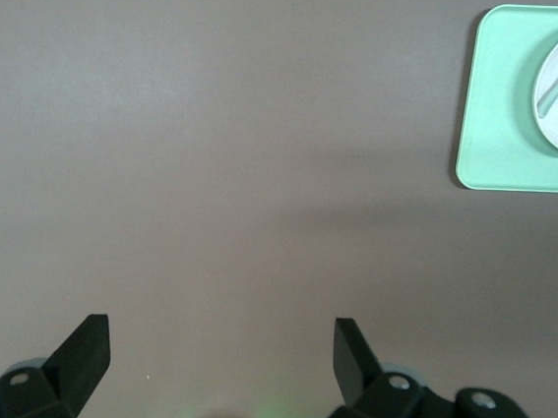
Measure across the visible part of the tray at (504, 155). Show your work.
Physical size ~ 27.1 cm
Opposite edges: (507, 5), (507, 190)
Size in pixels = 190 - 5 = 185 px
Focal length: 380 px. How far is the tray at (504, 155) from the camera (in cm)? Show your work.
Distance = focal length * physical size / size in pixels = 380 * 27.1 / 185 = 55.7 cm
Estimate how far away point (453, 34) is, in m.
0.549
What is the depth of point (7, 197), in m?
0.596
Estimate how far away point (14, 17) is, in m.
0.543
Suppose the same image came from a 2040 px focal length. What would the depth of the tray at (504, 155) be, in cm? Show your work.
Distance = focal length * physical size / size in pixels = 2040 * 27.1 / 185 = 298.8 cm
